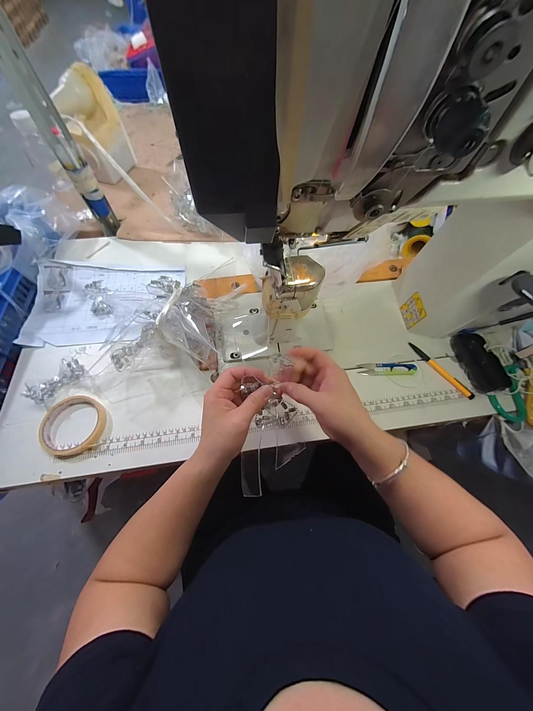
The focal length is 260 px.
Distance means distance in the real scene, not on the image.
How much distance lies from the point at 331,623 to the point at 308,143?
328 mm

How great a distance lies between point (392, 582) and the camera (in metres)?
0.220

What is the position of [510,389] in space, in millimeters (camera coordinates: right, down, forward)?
(422, 59, 442)

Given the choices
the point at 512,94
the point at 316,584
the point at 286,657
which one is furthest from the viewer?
the point at 316,584

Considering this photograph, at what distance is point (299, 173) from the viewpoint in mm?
162

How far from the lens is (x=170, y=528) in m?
0.295

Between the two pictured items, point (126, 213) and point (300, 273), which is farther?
point (126, 213)

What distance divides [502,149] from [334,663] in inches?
13.82

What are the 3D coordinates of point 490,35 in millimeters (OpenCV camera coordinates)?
(89, -127, 102)

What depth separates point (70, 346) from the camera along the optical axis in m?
0.468

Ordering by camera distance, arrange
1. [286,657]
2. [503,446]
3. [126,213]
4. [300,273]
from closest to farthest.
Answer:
[286,657] → [300,273] → [503,446] → [126,213]

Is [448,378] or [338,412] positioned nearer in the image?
[338,412]

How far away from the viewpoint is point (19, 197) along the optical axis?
515mm

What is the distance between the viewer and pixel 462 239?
35.5 cm

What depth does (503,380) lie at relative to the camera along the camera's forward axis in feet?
1.415

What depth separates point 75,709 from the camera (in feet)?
0.559

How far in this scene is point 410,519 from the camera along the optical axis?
29.8 centimetres

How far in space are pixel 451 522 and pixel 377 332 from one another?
0.315m

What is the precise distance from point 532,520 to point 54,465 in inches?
66.44

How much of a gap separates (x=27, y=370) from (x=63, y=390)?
3.16 inches

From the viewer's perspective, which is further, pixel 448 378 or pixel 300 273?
pixel 448 378

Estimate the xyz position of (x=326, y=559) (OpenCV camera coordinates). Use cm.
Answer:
(5.7, 19.3, 24.2)

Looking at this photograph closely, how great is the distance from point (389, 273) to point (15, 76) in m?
0.702
